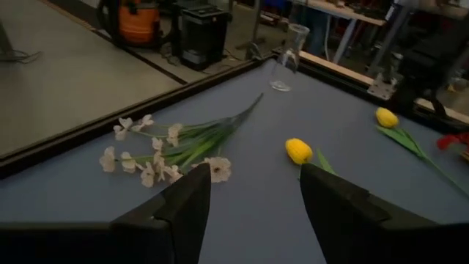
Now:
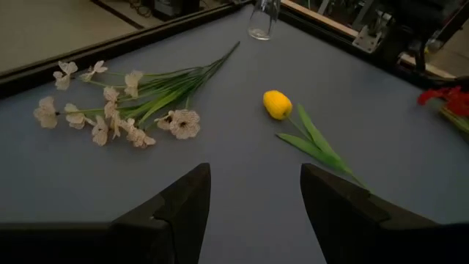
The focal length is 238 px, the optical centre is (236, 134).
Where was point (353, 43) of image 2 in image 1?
[368, 91]
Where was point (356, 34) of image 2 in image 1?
[371, 81]
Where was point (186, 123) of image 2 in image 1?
[219, 169]
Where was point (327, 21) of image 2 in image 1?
[342, 71]
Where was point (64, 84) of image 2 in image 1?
[121, 136]
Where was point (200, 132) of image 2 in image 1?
[230, 176]
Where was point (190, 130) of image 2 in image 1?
[222, 174]
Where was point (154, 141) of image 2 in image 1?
hidden
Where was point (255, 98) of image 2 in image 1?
[279, 146]
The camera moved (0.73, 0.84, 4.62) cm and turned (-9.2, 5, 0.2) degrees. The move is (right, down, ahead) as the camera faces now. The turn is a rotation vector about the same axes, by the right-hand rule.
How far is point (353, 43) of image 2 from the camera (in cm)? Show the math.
Match in image 1: (368, 91)
Lens distortion: small
Corrected for the turn = (368, 91) rotated by (9.2, -5, -0.2) degrees = (347, 52)
Shift in y = 52 − 43 = 9 px, too small to triangulate
Estimated depth ≈ 58.2 cm
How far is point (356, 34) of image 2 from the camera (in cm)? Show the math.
Match in image 1: (371, 81)
Lens distortion: small
Corrected for the turn = (371, 81) rotated by (9.2, -5, -0.2) degrees = (350, 42)
Shift in y = 42 − 34 = 8 px, too small to triangulate
Estimated depth ≈ 64.2 cm
